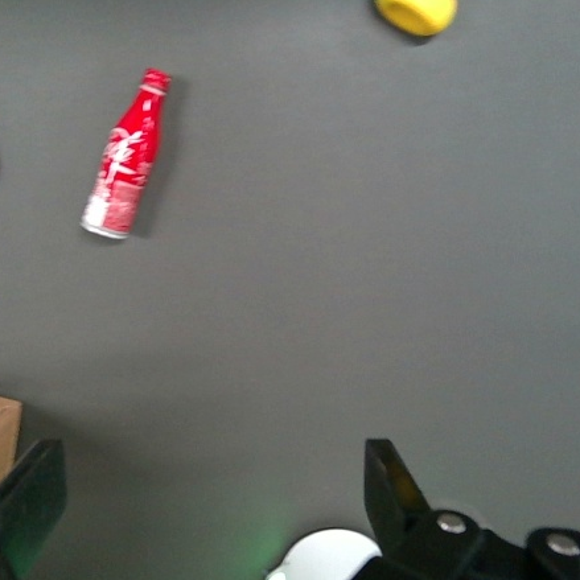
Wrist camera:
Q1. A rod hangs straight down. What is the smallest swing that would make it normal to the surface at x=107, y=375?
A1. around 0 deg

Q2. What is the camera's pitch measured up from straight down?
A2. around 15 deg

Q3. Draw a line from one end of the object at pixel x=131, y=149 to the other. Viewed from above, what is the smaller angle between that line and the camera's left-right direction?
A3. around 67 deg

